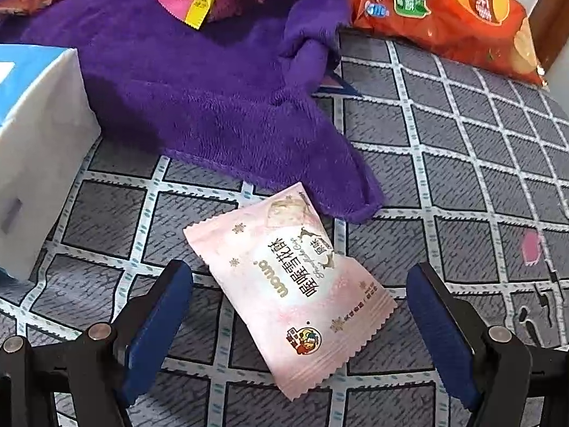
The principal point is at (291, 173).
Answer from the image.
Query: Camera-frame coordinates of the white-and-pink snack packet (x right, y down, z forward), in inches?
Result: (0.1, 1.6, 4.0)
